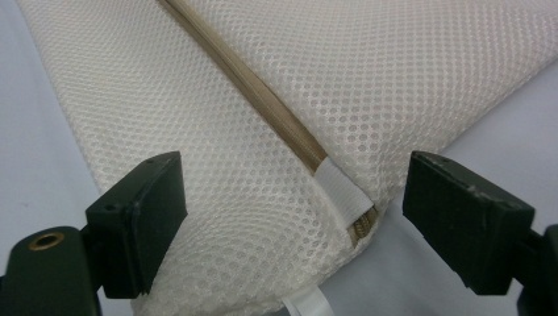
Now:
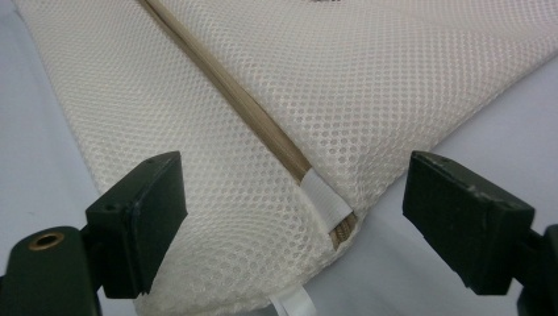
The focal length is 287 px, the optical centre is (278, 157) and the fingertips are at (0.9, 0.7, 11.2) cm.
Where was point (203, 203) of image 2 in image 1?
[208, 194]
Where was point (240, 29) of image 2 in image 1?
[247, 5]
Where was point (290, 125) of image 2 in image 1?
[303, 110]
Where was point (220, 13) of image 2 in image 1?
out of view
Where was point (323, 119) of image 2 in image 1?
[340, 103]
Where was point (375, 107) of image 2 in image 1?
[398, 89]
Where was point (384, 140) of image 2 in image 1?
[409, 126]
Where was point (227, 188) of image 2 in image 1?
[233, 179]
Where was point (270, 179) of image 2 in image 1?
[281, 169]
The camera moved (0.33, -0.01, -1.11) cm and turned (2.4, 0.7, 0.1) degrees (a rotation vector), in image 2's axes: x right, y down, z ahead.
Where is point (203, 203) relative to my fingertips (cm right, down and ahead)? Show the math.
Match in image 1: (208, 194)
Lens distortion: small
Without the rotation = (208, 194) rotated by (-2.4, -0.7, -0.1) degrees = (204, 207)
Disparity in y = 207 − 203 = 4 px, too small to triangulate
Depth by eye ≈ 12.4 cm
Right of the camera = (x − centre x) × depth / focal length = (203 − 278) × 12.4 / 287 = -3.2 cm
Down from the camera = (y − centre y) × depth / focal length = (203 − 157) × 12.4 / 287 = 2.0 cm
From the fingertips = (right, down, depth) − fingertips = (-3.2, 2.0, 12.4) − (0.9, 0.7, 11.2) = (-4.1, 1.3, 1.2) cm
Would the fingertips close on that exact spot? maybe
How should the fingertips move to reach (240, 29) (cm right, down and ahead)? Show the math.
Match in image 1: (247, 5)
Lens distortion: small
Without the rotation = (247, 5) rotated by (-2.4, -0.7, -0.1) degrees = (244, 20)
Disparity in y = 20 − 29 = -9 px, too small to triangulate
Depth by eye ≈ 16.8 cm
Right of the camera = (x − centre x) × depth / focal length = (240 − 278) × 16.8 / 287 = -2.2 cm
Down from the camera = (y − centre y) × depth / focal length = (29 − 157) × 16.8 / 287 = -7.5 cm
From the fingertips = (right, down, depth) − fingertips = (-2.2, -7.5, 16.8) − (0.9, 0.7, 11.2) = (-3.1, -8.2, 5.6) cm
Would the fingertips close on that exact spot? no
